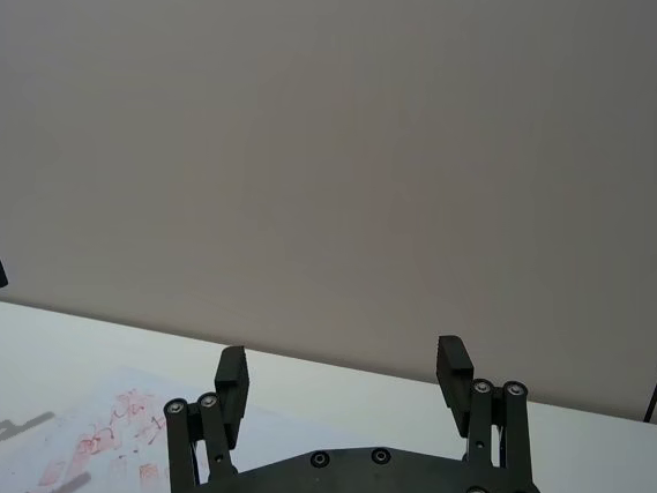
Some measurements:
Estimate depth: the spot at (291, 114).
37.5 cm
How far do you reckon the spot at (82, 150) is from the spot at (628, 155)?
47.6 cm
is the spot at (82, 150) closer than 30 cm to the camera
no
